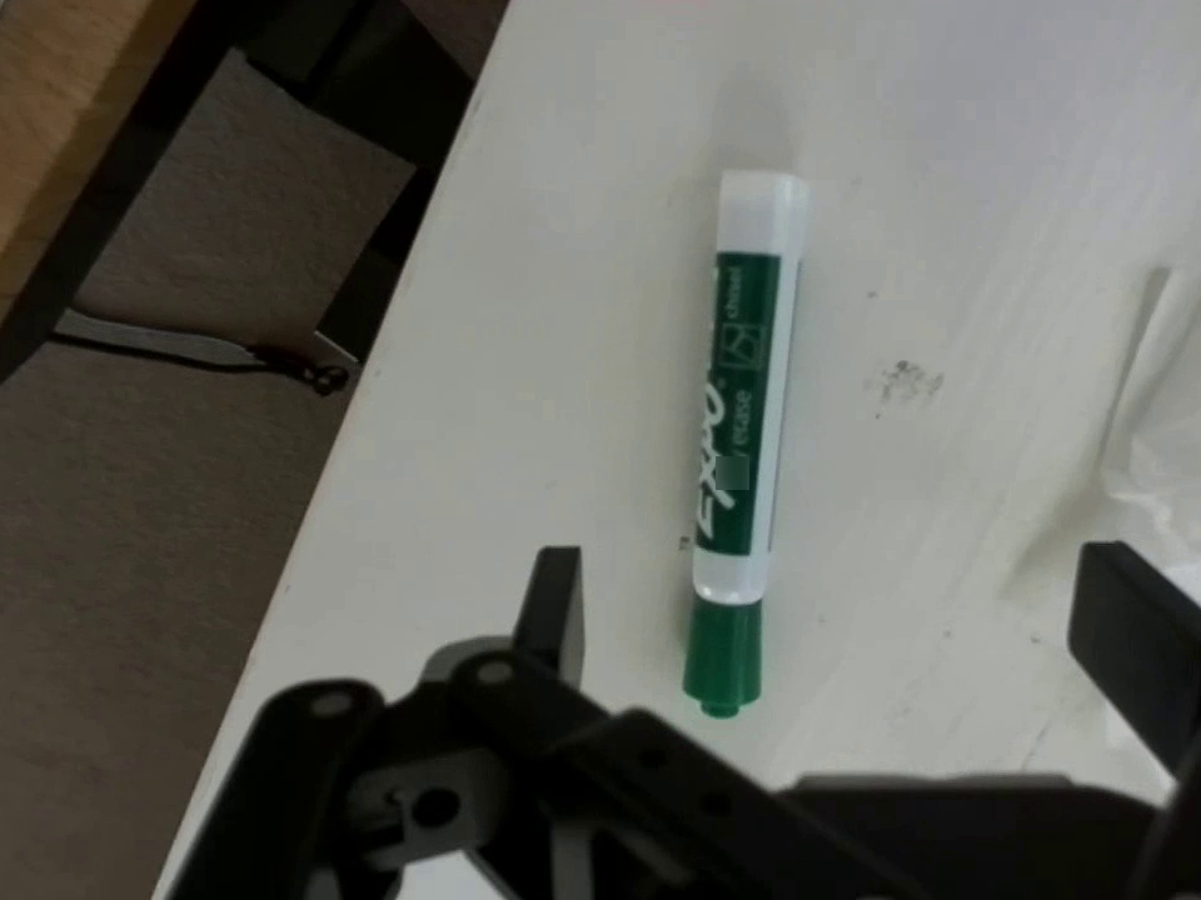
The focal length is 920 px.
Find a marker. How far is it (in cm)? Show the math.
Position in the image: (763, 204)
Opposite edges: (721, 717), (766, 171)
Apparent size = √((766 - 721)² + (717 - 171)²) = 548 px
Real size ≈ 11.9 cm
Depth = focal length · real size / apparent size = 920 · 11.9 / 548 = 20.0 cm
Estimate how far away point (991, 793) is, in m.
0.096
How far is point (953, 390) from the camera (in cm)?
20.9
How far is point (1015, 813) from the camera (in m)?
0.092
